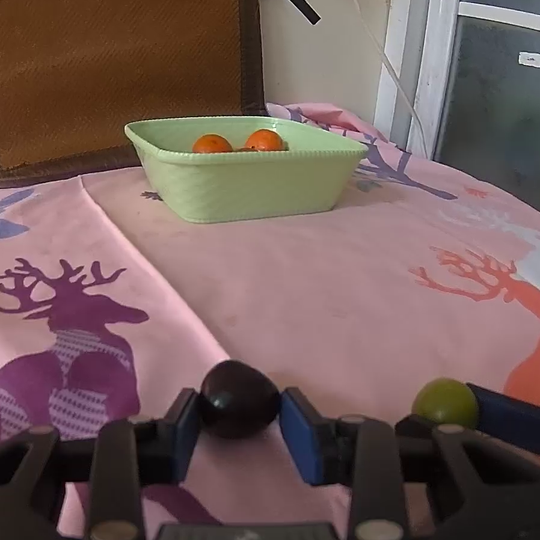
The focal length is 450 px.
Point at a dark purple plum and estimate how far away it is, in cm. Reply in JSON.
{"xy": [239, 406], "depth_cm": 14.4}
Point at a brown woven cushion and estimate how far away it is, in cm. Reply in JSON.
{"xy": [104, 32], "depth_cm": 43.4}
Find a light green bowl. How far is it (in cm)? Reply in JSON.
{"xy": [245, 177], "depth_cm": 29.6}
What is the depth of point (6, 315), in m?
0.203
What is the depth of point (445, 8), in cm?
53.2
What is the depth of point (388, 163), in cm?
51.6
